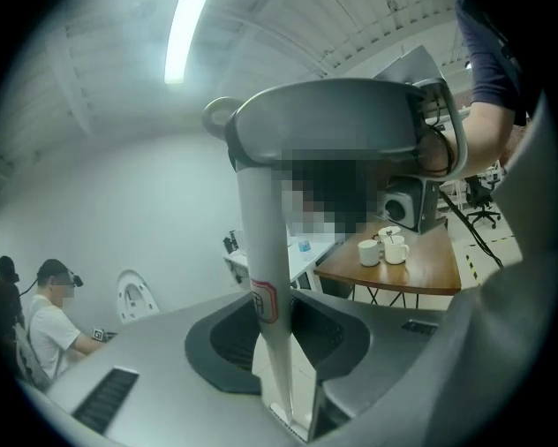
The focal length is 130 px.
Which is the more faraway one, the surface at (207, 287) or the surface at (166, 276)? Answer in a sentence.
From the camera's viewpoint, the farther of the surface at (207, 287) and the surface at (166, 276) is the surface at (207, 287).
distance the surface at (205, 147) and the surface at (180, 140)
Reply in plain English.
Straight-line distance, the surface at (205, 147) to the surface at (180, 140): 0.34 meters.
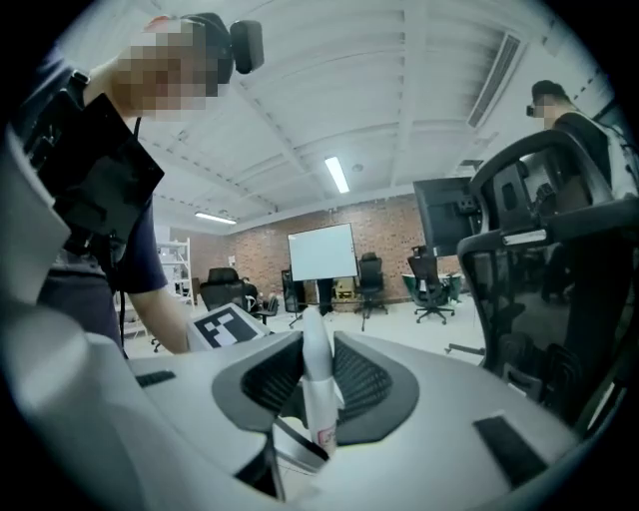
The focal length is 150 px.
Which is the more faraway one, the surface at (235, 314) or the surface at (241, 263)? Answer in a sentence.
From the camera's viewpoint, the farther of the surface at (235, 314) and the surface at (241, 263) is the surface at (241, 263).
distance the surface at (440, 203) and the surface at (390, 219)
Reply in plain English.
Straight-line distance, the surface at (440, 203) to the surface at (390, 219): 2.32 meters.
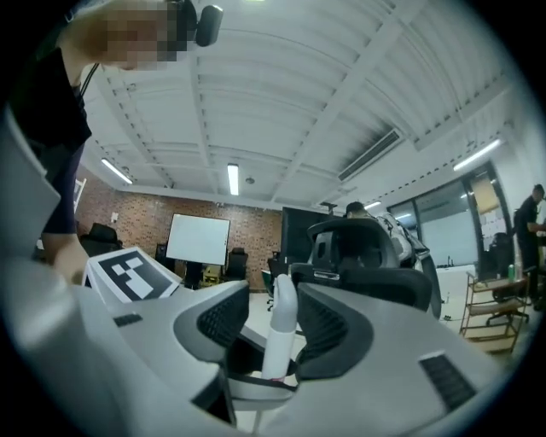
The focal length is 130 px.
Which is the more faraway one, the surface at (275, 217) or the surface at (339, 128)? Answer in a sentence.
From the camera's viewpoint, the farther of the surface at (275, 217) and the surface at (339, 128) is the surface at (275, 217).
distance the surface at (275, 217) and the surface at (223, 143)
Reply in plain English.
Straight-line distance, the surface at (275, 217) to the surface at (223, 143): 2.52 meters.
